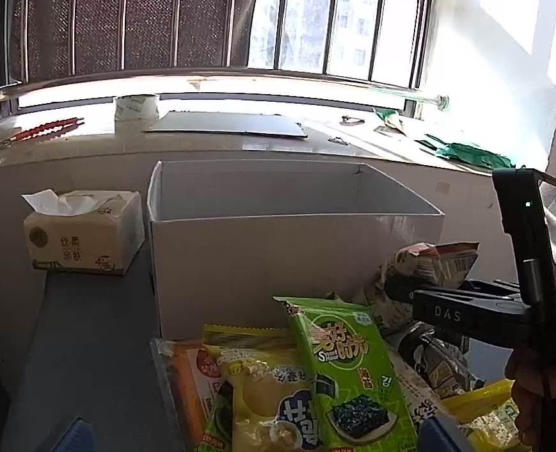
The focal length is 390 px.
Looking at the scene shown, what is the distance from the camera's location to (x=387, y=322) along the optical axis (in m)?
0.30

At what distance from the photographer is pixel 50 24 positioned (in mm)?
765

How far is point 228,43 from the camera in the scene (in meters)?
0.91

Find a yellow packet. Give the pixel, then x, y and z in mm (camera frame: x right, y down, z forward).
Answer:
(266, 411), at (-6, 109, 214)

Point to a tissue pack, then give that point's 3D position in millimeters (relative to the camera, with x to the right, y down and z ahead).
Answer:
(84, 232), at (-225, 1, 422)

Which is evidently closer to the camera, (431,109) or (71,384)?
(71,384)

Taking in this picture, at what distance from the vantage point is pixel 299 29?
92.1 cm

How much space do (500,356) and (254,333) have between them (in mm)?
308

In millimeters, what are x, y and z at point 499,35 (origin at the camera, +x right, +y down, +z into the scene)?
(544, -504, 788)

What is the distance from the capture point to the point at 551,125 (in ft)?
2.21

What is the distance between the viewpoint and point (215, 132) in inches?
25.91

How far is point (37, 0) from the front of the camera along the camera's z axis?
72.5 cm

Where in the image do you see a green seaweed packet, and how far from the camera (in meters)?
(356, 392), 0.222 meters

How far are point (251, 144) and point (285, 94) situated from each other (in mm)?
568

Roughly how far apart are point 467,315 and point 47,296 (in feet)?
1.41

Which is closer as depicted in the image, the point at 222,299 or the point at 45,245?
the point at 222,299

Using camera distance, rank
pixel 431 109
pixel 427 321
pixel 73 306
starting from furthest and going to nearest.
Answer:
1. pixel 431 109
2. pixel 73 306
3. pixel 427 321

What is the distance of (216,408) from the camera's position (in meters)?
0.24

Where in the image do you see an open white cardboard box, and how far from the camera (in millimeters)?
[266,239], 322 millimeters

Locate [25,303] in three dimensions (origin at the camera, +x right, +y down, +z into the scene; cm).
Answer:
(-43.8, 11.6, 57.2)

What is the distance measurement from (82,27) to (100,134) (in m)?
0.40
